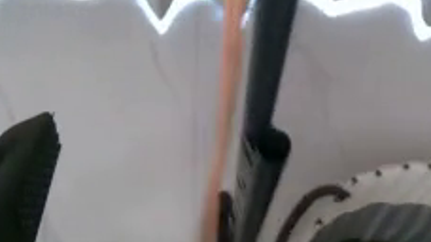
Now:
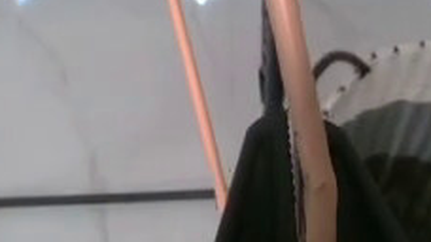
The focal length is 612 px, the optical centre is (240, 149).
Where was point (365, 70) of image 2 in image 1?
[345, 196]
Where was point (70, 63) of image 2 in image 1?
[19, 104]
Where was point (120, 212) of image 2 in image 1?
out of view
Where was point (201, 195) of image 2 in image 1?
out of view
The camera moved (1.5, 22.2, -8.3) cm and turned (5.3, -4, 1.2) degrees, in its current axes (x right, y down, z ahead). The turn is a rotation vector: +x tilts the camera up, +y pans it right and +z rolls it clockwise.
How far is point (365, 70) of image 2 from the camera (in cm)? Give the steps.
Same point in image 1: (345, 196)
Lens distortion: small
Corrected for the turn = (345, 196) rotated by (-5.3, 4, -1.2) degrees = (393, 252)
Parallax in y = 252 - 70 = 182 px
Pixels from centre = 252 - 149 = 103 px
Depth = (focal length * move down - pixels from centre * move ahead) / parallax = (612 * 22.2 - 103 * (-8.3)) / 182 = (13586.4 - (-854.9)) / 182 = 14441.3 / 182 = 79.3 cm
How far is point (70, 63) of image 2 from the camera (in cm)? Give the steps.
Same point in image 1: (19, 104)
Lens distortion: small
Corrected for the turn = (19, 104) rotated by (-5.3, 4, -1.2) degrees = (66, 165)
Parallax in y = 165 - 63 = 102 px
Pixels from centre = 165 - 149 = 16 px
Depth = (focal length * move down - pixels from centre * move ahead) / parallax = (612 * 22.2 - 16 * (-8.3)) / 102 = (13586.4 - (-132.8)) / 102 = 13719.2 / 102 = 134.5 cm
